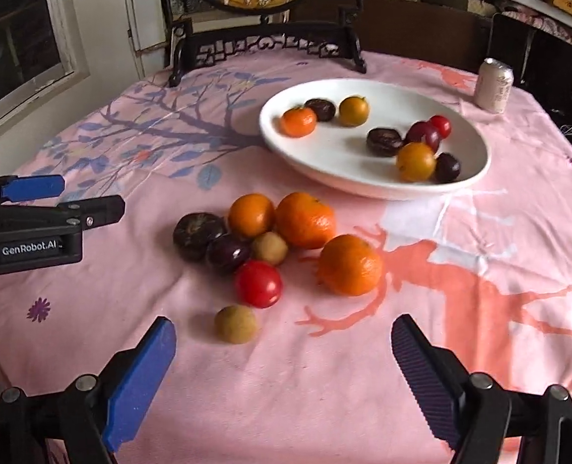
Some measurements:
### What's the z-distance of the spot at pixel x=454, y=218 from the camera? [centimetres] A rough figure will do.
24 centimetres

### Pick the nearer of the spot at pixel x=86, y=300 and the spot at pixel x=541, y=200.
The spot at pixel x=86, y=300

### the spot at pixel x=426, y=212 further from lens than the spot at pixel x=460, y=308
Yes

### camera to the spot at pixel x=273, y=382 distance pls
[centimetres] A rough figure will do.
16 centimetres

